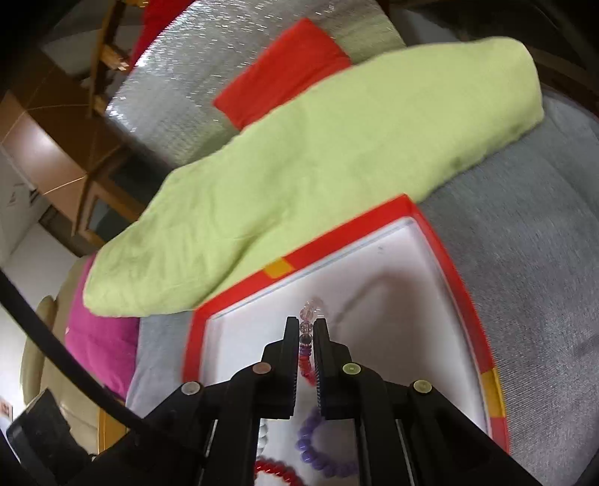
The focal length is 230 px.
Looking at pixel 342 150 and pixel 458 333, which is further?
pixel 342 150

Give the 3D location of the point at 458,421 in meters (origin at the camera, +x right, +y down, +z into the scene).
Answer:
(0.047, 0.048, 0.045)

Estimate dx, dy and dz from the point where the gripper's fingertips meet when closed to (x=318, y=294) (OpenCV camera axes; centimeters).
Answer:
(1.1, -1.1, 5.8)

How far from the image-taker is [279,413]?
0.065 m

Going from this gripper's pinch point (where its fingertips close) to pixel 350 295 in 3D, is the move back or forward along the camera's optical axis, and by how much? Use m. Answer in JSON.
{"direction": "forward", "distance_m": 0.039}

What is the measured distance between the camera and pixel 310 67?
1.436 ft

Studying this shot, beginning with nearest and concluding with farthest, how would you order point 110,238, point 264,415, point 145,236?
point 264,415, point 145,236, point 110,238

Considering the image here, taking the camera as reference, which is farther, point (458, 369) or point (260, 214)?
point (260, 214)

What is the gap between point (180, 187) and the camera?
427 millimetres

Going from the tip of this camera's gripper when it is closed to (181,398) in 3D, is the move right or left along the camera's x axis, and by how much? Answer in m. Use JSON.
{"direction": "left", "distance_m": 0.041}

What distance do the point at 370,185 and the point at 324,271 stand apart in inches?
3.27

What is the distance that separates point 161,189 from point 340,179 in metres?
0.563

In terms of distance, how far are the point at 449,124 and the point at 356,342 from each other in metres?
0.186

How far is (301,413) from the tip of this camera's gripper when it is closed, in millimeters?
70

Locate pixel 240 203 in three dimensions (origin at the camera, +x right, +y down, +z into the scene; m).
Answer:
(-0.068, -0.066, 0.239)

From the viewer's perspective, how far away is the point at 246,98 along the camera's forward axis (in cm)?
54.0

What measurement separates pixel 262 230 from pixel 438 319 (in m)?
0.185

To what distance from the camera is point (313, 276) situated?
20.0 centimetres

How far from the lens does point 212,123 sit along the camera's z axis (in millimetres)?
657

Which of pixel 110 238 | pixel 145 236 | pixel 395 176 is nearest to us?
pixel 395 176

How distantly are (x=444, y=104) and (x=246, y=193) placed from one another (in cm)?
21.7

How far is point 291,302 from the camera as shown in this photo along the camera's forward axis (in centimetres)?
20.2

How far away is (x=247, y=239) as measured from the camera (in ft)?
0.799

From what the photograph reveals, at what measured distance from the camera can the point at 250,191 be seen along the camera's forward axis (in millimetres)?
236

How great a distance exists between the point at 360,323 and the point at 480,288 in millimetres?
87

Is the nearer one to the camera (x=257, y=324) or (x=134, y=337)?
(x=257, y=324)

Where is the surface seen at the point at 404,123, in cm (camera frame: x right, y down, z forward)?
(8.5, -11.8, 15.5)
